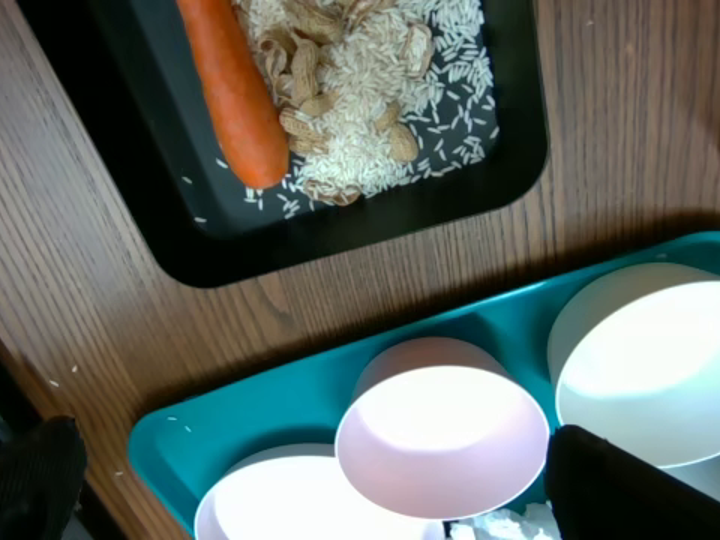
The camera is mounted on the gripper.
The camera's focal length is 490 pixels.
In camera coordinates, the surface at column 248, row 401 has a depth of 32 centimeters.
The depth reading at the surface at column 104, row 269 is 28 centimeters.
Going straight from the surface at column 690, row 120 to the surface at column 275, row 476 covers 33 centimeters.
